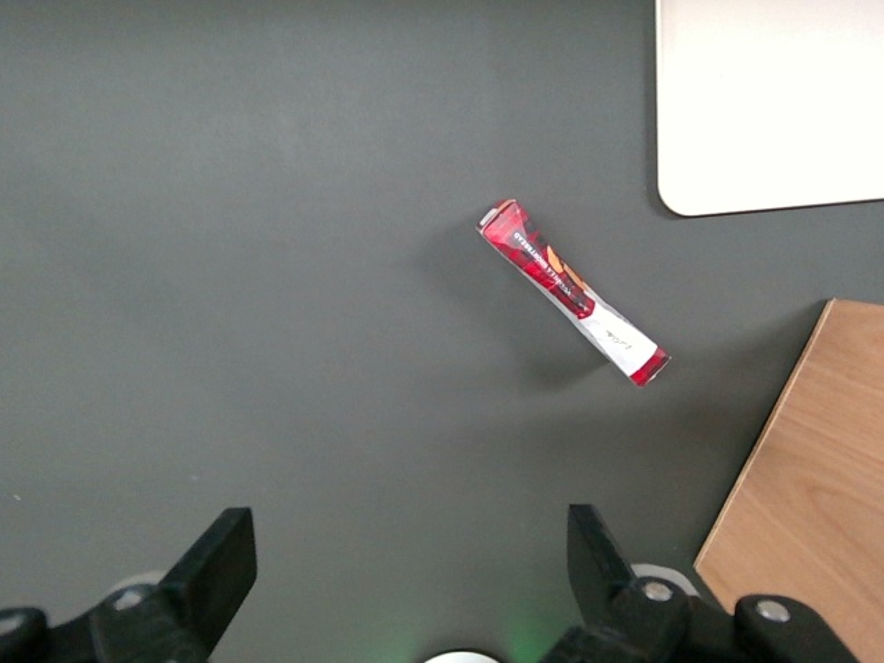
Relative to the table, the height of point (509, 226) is 107 mm.
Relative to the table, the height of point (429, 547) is 0 mm.
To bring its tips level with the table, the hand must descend 433 mm.
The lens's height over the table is 582 mm.
